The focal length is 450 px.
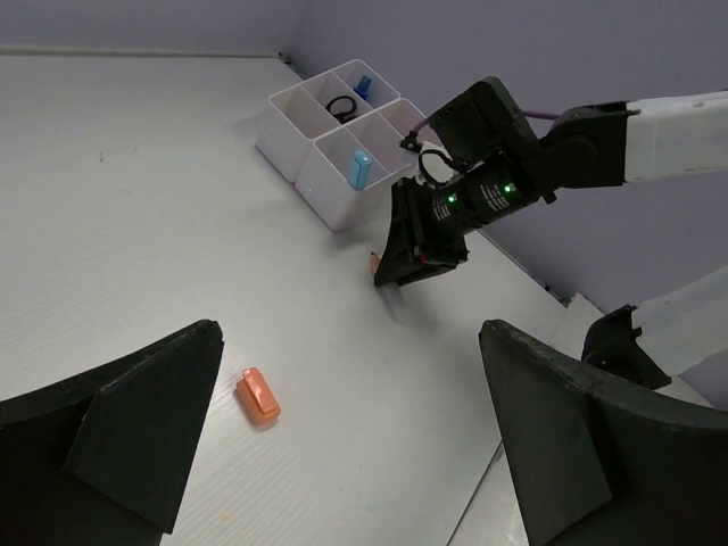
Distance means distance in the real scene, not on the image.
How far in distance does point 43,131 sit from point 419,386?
0.470 m

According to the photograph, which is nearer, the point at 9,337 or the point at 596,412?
the point at 596,412

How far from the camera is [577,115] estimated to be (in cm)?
35.8

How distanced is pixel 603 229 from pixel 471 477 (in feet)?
1.565

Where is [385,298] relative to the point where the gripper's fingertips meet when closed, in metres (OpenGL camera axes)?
(0.027, -0.007, -0.380)

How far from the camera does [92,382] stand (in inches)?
3.60

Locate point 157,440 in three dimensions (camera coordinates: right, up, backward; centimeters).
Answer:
(-5.1, -3.9, -10.7)

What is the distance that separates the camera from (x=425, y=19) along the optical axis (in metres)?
0.732

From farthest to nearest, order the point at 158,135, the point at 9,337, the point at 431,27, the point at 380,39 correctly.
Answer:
1. the point at 380,39
2. the point at 431,27
3. the point at 158,135
4. the point at 9,337

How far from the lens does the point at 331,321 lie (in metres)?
0.468

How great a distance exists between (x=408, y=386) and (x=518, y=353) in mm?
352

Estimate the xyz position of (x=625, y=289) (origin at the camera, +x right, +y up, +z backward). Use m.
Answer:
(0.419, -0.016, -0.717)

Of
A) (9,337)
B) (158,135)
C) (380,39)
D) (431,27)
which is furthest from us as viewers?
(380,39)

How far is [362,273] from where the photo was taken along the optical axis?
1.777 feet

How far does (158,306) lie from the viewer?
1.263ft

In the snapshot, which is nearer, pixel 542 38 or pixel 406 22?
pixel 542 38

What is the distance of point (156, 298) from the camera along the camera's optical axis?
38.9cm

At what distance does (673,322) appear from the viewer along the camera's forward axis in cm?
39.9

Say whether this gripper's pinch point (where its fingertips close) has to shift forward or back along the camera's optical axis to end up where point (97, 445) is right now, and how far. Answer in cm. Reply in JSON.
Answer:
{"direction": "back", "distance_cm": 6.6}

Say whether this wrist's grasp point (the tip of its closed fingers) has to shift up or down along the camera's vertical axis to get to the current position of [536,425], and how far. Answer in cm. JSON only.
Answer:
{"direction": "down", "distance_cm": 1.8}

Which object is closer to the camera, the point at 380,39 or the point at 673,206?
the point at 673,206

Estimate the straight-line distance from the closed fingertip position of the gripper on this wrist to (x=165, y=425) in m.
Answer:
0.063

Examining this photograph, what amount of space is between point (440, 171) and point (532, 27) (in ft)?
1.131

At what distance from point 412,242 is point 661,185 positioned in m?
0.423

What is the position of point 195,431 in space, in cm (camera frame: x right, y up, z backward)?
(-5.1, -4.5, -13.0)

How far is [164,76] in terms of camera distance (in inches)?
24.64

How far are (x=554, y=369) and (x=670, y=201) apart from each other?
68.4 cm
